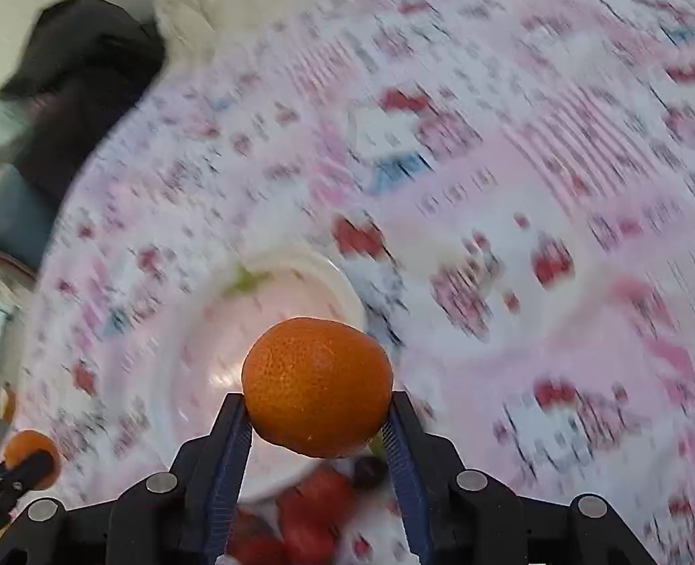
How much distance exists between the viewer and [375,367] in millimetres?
110

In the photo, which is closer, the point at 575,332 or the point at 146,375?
the point at 575,332

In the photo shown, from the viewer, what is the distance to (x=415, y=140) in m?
0.33

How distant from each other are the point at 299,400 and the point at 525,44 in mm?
393

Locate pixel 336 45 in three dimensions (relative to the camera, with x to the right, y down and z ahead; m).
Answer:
(-0.010, -0.313, 0.483)

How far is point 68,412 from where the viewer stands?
1.182 ft

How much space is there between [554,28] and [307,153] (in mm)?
291

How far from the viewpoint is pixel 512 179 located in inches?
10.36

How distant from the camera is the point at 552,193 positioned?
24.2 centimetres

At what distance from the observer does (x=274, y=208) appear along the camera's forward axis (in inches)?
14.94

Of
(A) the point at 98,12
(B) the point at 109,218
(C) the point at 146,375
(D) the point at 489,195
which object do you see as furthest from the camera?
(A) the point at 98,12

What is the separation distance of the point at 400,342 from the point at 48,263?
1.687 ft

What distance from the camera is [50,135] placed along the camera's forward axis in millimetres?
655

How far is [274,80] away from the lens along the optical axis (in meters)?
0.52

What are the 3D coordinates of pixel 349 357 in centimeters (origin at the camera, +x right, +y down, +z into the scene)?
(0.1, 2.0, 10.8)

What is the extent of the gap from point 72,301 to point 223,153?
274mm

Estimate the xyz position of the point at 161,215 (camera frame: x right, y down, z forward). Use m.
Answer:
(-0.232, -0.087, 0.479)

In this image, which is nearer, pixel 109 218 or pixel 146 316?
pixel 146 316

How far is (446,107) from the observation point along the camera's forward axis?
33.4cm

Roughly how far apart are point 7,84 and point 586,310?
147.6 centimetres

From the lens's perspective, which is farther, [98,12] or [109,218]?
[98,12]

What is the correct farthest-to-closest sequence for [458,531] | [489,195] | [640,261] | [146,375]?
[146,375] > [489,195] > [640,261] > [458,531]

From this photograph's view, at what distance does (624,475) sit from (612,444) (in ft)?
0.06
